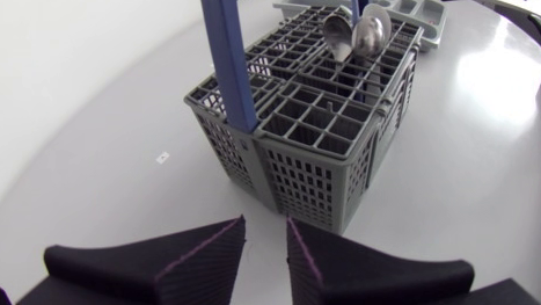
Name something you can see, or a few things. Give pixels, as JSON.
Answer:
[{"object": "grey moulded-plastic drawer organizer", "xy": [418, 14]}]

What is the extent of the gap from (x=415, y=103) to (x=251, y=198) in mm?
254

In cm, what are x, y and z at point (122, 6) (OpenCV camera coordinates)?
(-37.4, -36.4, 50.6)

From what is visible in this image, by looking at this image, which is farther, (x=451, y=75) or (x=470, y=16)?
(x=470, y=16)

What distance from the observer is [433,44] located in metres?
0.363

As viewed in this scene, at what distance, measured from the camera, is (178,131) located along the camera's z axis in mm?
375

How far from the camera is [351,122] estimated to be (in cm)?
16.0

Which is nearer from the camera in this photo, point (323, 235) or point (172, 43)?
point (323, 235)

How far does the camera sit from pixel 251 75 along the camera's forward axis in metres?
0.221

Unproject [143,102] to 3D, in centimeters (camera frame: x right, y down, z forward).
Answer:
(-24.5, -9.5, 45.6)

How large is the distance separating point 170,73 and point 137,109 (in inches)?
4.43

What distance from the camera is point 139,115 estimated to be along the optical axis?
0.429 metres

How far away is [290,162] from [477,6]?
919 mm

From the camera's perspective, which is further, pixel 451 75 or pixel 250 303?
pixel 451 75

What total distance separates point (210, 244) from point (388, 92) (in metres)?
0.167

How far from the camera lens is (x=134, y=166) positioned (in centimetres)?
34.6

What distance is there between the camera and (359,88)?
0.616 feet

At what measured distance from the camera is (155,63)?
0.567 meters
